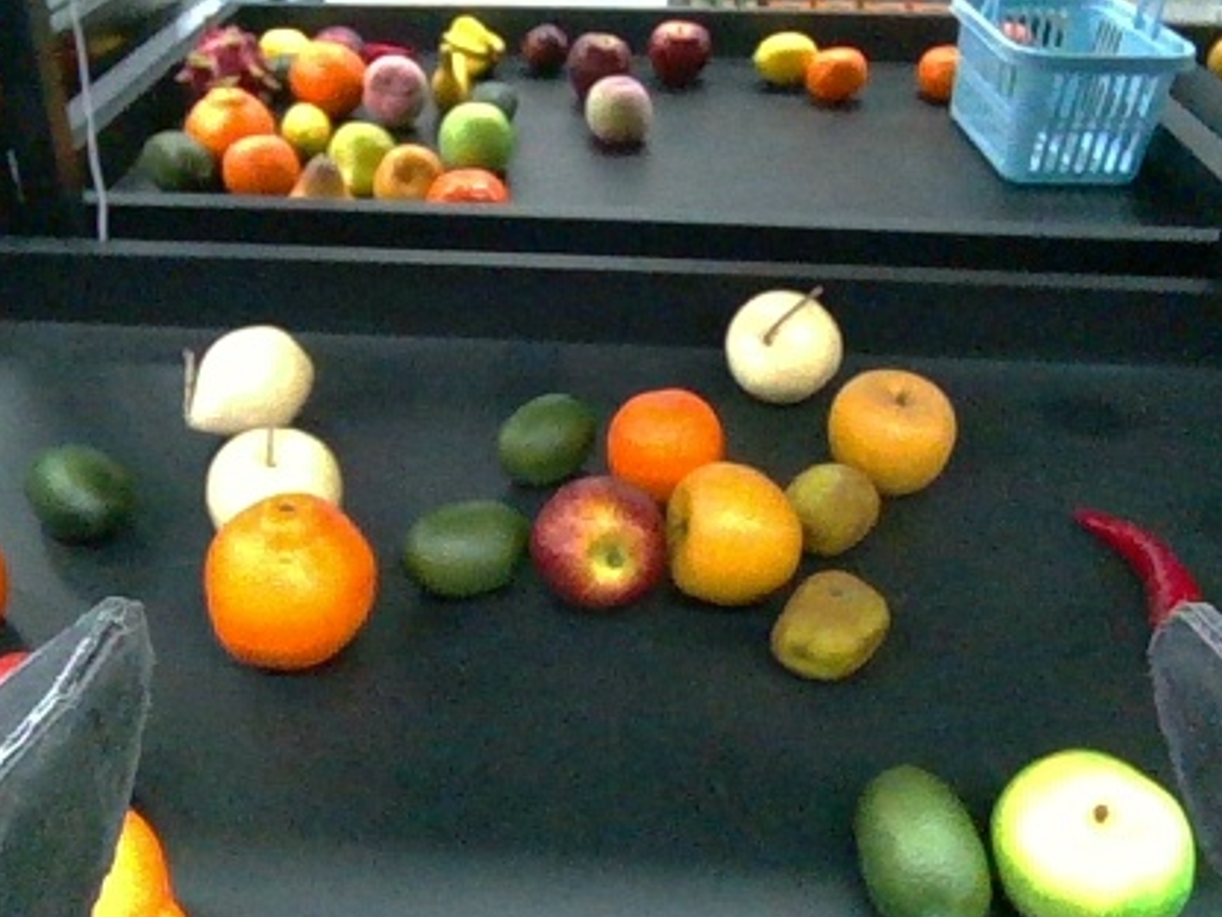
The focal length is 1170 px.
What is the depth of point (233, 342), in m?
0.85
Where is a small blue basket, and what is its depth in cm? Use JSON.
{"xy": [1067, 77], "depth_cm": 132.1}
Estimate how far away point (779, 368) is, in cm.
88.6
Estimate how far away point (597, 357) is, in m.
0.97
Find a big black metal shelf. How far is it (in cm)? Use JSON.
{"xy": [492, 783], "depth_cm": 59.7}
